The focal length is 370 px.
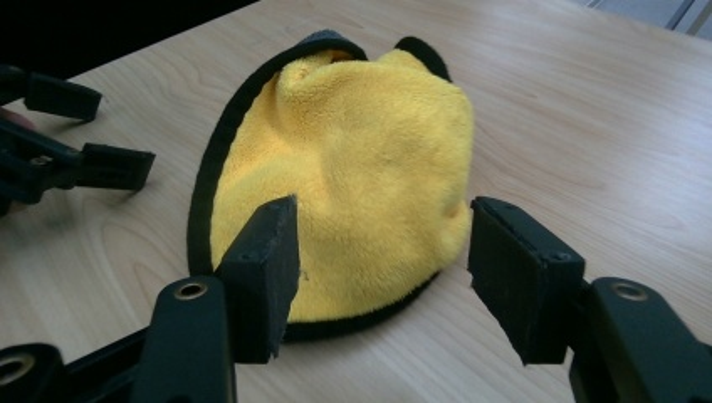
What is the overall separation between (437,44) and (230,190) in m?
0.256

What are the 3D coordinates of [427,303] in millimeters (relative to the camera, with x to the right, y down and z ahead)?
(36, 51, 182)

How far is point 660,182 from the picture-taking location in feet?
0.752

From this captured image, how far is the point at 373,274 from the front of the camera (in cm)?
16.8

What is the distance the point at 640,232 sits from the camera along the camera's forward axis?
0.675 ft

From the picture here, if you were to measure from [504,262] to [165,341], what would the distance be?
0.224 ft

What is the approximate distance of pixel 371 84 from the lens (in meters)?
0.170

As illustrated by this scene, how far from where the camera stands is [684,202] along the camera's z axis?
219mm

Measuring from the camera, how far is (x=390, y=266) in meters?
0.168

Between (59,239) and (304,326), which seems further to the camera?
(59,239)

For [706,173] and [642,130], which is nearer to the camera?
[706,173]

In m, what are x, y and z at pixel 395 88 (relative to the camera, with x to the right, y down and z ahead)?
(0.019, -0.053, 0.170)

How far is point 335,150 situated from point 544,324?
0.122m

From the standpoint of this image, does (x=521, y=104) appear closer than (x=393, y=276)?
No

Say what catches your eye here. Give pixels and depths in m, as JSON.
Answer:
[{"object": "cloth", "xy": [361, 168], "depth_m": 0.168}]

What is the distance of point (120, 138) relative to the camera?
262 mm

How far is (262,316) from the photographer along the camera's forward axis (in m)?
0.070

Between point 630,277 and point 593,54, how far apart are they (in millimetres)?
232
